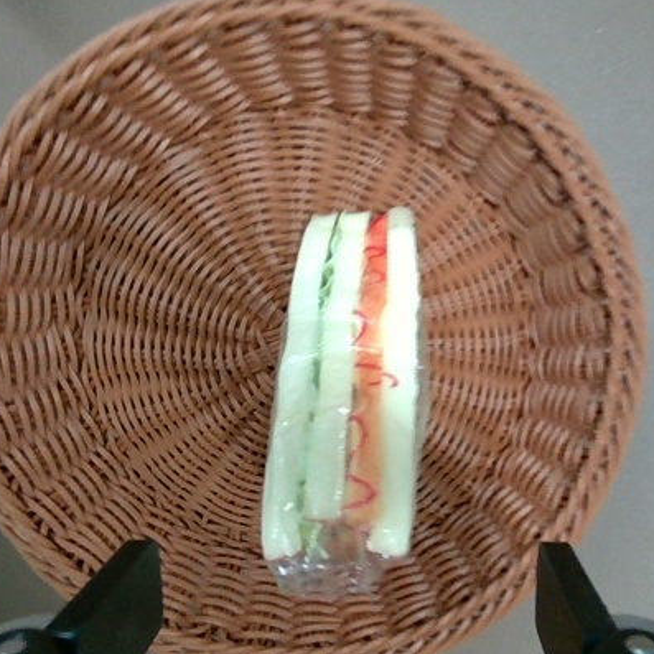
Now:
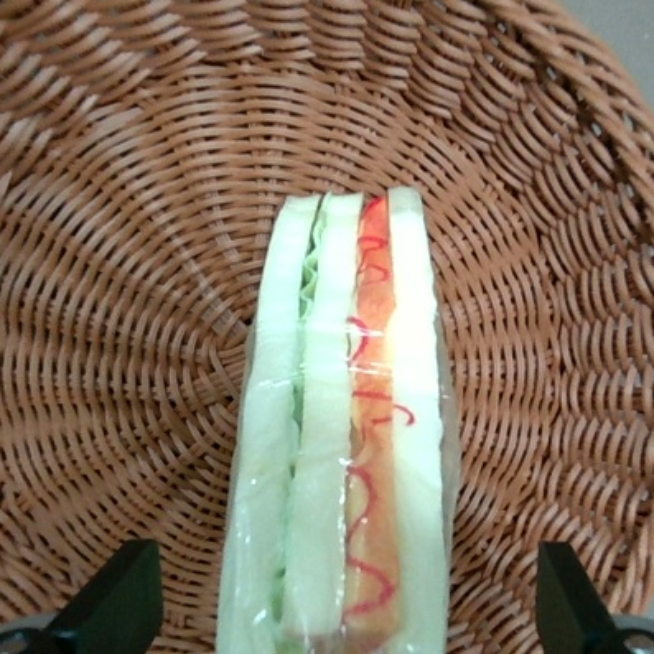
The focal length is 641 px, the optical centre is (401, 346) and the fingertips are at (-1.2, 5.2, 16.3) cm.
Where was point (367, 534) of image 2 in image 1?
[360, 458]
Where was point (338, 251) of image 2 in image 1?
[349, 258]
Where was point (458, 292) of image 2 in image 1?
[446, 285]
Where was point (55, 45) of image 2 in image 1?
[141, 107]
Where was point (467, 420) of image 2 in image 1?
[453, 385]
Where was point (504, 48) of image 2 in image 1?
[475, 101]
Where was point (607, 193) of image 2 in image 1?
[557, 209]
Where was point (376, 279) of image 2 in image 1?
[375, 280]
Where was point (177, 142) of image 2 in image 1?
[229, 173]
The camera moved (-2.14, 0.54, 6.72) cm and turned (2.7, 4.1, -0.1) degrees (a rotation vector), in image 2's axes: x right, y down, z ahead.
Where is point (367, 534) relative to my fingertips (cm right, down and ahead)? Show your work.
Same point in image 1: (360, 458)
Lens distortion: small
With the camera's turn undone = (360, 458) rotated by (-2.7, -4.1, 0.1) degrees = (313, 490)
Disparity in x = 313 - 367 = -54 px
Pixels from centre = 313 - 401 = -88 px
Depth = (focal length * move right - pixels from centre * move ahead) / disparity = (641 * (-2.14) - (-88) * 6.72) / (-54) = (-1371.74 - (-591.36)) / (-54) = -780.38 / (-54) = 14.5 cm
Right of the camera = (x - centre x) * depth / focal length = (367 - 401) * 14.5 / 641 = -0.8 cm
Down from the camera = (y - centre y) * depth / focal length = (534 - 346) * 14.5 / 641 = 4.3 cm
From the fingertips = (right, down, depth) - fingertips = (-0.8, 4.3, 14.5) - (-1.2, 5.2, 16.3) = (0.4, -0.9, -1.8) cm
Would closing now pinch that exact spot? maybe
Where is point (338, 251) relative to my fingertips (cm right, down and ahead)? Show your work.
Same point in image 1: (349, 258)
Lens distortion: small
With the camera's turn undone = (349, 258) rotated by (-2.7, -4.1, 0.1) degrees = (303, 288)
Disparity in y = 288 - 251 = 37 px
Pixels from centre = 288 - 346 = -58 px
Depth = (focal length * move down - pixels from centre * move ahead) / disparity = (641 * 0.54 - (-58) * 6.72) / 37 = (346.14 - (-389.76)) / 37 = 735.9 / 37 = 19.9 cm
Right of the camera = (x - centre x) * depth / focal length = (338 - 401) * 19.9 / 641 = -2.0 cm
Down from the camera = (y - centre y) * depth / focal length = (251 - 346) * 19.9 / 641 = -2.9 cm
From the fingertips = (right, down, depth) - fingertips = (-2.0, -2.9, 19.9) - (-1.2, 5.2, 16.3) = (-0.8, -8.1, 3.6) cm
Would closing now pinch that exact spot? no
